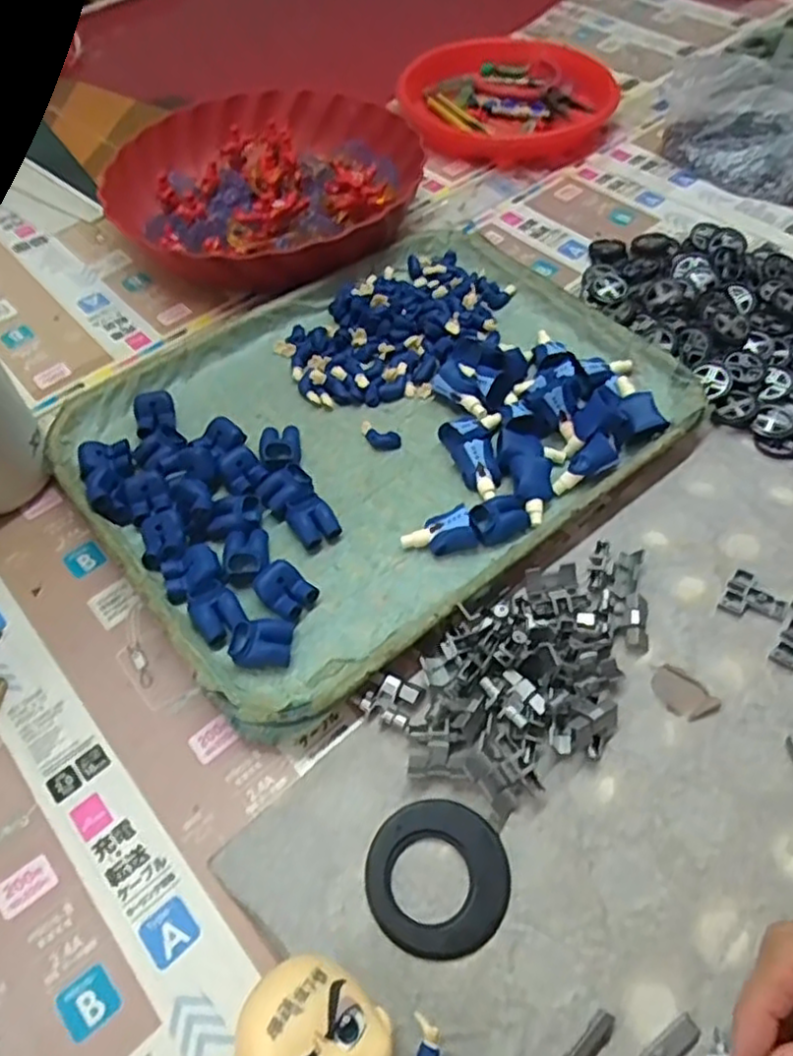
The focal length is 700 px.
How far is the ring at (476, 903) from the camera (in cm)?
29.3
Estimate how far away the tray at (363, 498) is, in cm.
43.6
